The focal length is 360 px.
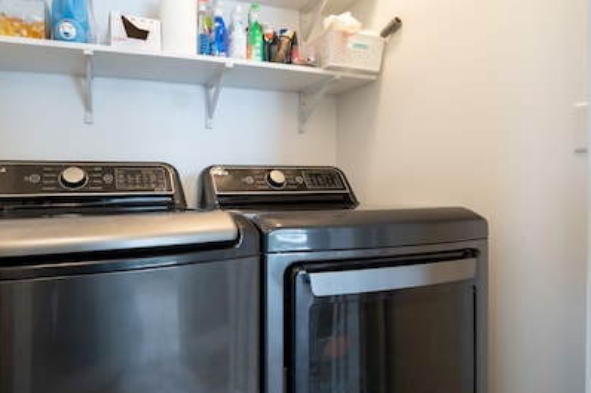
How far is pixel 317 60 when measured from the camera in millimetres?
1525

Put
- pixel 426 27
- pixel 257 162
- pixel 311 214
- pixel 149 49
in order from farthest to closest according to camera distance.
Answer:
pixel 257 162 > pixel 426 27 > pixel 149 49 > pixel 311 214

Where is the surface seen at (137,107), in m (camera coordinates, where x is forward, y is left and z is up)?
(1.40, 0.66, 0.37)

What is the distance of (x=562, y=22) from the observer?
108 cm

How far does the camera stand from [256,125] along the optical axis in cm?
167

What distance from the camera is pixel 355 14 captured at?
1754mm

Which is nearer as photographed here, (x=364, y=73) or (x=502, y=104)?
(x=502, y=104)

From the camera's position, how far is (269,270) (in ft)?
2.56

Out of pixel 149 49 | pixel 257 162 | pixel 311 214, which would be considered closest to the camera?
pixel 311 214

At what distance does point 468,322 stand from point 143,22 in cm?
135

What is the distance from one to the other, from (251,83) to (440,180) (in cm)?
83

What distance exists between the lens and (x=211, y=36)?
1.34 m

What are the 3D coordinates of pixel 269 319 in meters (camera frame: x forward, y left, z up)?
(0.77, 0.06, -0.27)

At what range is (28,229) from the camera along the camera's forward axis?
1.76ft

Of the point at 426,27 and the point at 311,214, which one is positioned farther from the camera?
the point at 426,27

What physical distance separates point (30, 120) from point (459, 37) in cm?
152

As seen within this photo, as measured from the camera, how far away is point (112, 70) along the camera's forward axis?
1279mm

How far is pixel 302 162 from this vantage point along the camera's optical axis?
179 centimetres

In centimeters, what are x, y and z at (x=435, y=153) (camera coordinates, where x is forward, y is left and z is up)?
(138, -46, 14)

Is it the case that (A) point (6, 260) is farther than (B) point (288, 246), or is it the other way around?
(B) point (288, 246)

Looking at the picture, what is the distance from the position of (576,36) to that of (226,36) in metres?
1.01

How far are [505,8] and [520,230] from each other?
2.09 ft

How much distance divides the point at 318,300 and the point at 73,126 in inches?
44.8
